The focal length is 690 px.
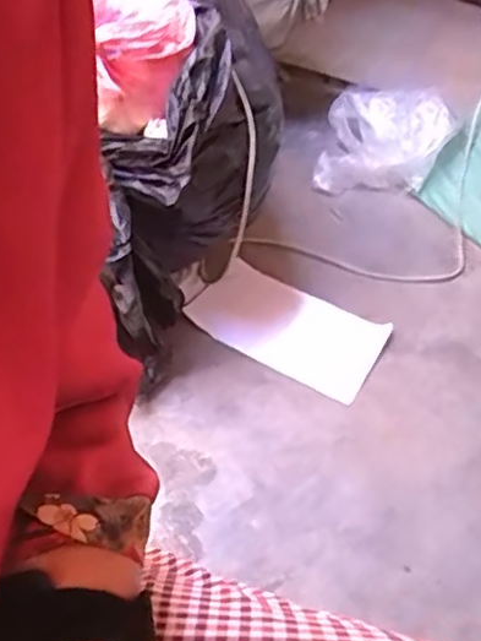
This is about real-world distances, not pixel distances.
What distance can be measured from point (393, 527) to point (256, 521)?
0.169 m

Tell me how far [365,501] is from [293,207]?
2.412 ft

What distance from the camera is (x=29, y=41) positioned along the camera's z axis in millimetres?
169

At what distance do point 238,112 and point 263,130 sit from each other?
7.6 centimetres

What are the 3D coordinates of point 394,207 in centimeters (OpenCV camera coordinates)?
(31.3, -22.7, 148.0)

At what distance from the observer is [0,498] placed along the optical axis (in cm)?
18.9

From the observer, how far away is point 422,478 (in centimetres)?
94.4

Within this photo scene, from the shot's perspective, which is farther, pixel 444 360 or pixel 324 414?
pixel 444 360

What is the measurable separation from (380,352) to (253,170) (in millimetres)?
354

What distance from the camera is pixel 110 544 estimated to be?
0.256m

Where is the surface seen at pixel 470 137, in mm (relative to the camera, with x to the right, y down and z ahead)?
(490, -386, 1578)

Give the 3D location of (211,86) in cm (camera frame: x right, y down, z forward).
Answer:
(-3.8, -28.3, 87.6)

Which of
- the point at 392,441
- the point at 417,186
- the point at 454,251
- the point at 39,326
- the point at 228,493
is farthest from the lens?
the point at 417,186

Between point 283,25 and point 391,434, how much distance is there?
38.92 inches

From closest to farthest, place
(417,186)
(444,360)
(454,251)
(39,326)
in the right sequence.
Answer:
(39,326) → (444,360) → (454,251) → (417,186)

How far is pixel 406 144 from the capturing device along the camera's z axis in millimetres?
1511

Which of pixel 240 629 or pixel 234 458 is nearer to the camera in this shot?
pixel 240 629

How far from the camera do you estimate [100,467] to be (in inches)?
10.55

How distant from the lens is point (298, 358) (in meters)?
1.113

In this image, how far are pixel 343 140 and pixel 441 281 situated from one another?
1.346 feet

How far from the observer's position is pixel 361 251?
52.84 inches

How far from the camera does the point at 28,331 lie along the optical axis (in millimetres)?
198

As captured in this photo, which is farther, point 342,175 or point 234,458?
point 342,175
